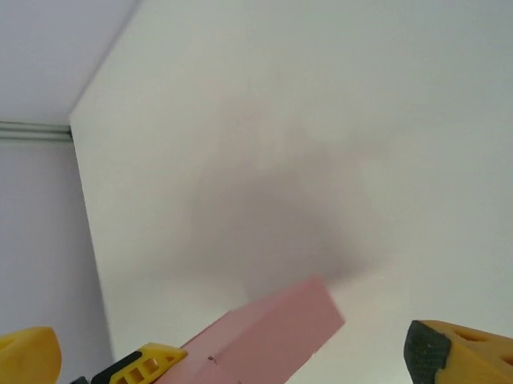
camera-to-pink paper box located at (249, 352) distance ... 22 centimetres
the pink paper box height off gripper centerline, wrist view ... down by 10 centimetres
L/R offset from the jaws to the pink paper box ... right by 1 centimetre
